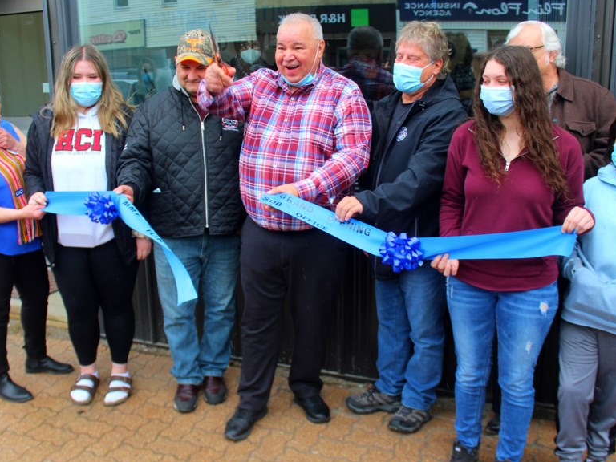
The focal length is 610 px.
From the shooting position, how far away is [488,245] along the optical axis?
2567 millimetres

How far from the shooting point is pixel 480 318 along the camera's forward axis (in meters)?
2.72

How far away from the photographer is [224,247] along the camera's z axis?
11.4 ft

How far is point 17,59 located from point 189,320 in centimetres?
374

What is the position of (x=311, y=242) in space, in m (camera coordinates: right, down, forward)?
(0.02, 0.06, 3.09)

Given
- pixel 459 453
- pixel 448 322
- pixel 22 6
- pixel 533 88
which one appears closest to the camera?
pixel 533 88

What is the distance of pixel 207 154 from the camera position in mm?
3260

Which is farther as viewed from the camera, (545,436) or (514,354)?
(545,436)

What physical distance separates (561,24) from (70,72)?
2632 mm

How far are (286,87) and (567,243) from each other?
1.47m

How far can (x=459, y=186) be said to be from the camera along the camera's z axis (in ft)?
8.94

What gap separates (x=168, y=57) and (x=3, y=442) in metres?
2.62

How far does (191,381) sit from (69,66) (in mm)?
1897

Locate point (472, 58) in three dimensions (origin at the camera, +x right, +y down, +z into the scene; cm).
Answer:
(93, -97, 344)

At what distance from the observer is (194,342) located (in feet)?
11.9

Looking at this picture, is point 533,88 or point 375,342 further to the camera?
point 375,342

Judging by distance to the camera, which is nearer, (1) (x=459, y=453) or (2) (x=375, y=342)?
(1) (x=459, y=453)

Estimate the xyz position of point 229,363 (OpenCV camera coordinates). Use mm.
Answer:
(-527, 895, 4166)

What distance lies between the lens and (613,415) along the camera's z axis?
8.84 ft

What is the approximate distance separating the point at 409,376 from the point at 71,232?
2.00 meters

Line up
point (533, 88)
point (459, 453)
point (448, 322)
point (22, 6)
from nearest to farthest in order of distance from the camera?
point (533, 88)
point (459, 453)
point (448, 322)
point (22, 6)

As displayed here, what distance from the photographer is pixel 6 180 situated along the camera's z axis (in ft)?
11.6

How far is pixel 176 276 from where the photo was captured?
3.28 meters
